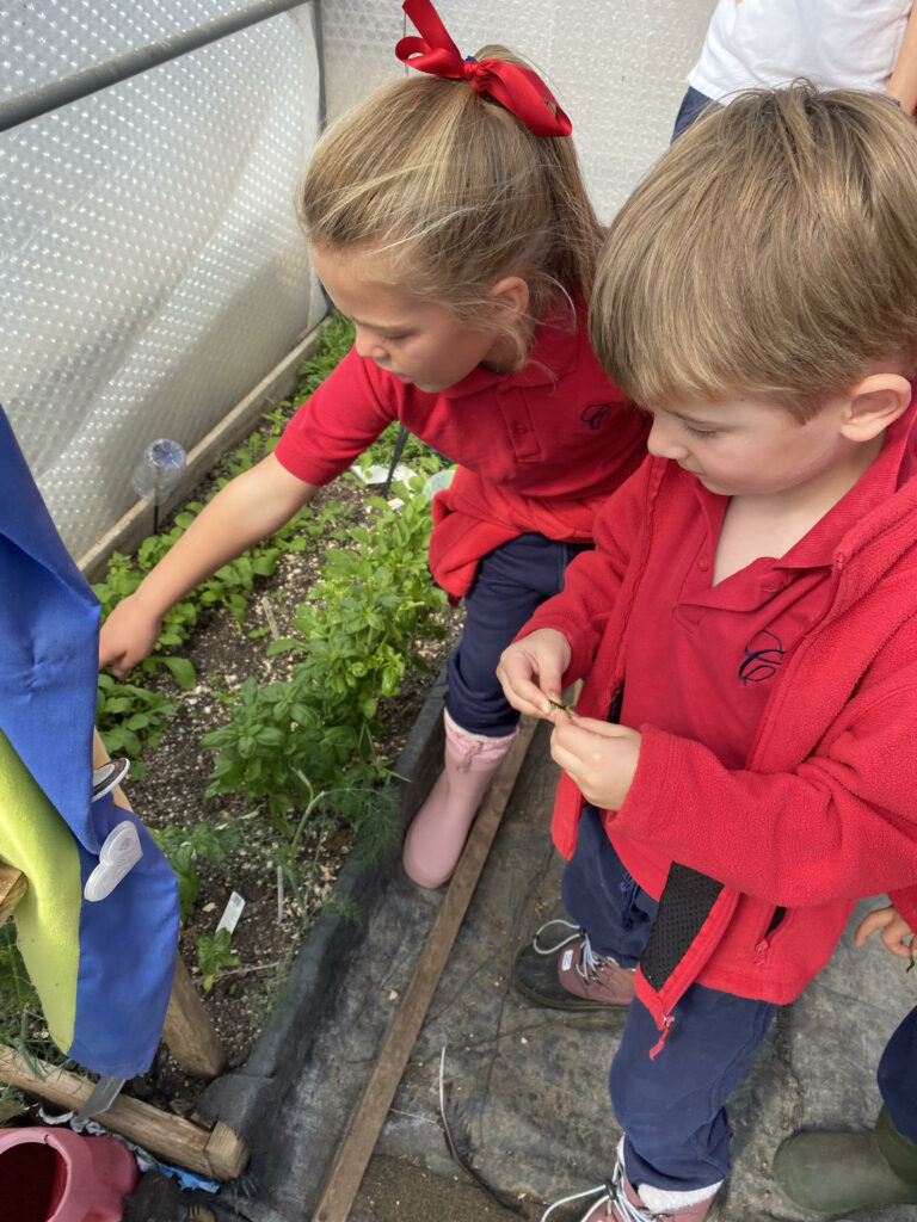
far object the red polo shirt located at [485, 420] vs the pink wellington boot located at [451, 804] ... The pink wellington boot.
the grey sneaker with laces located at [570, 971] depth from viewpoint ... 4 feet.
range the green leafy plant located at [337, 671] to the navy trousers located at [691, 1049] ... 2 feet.
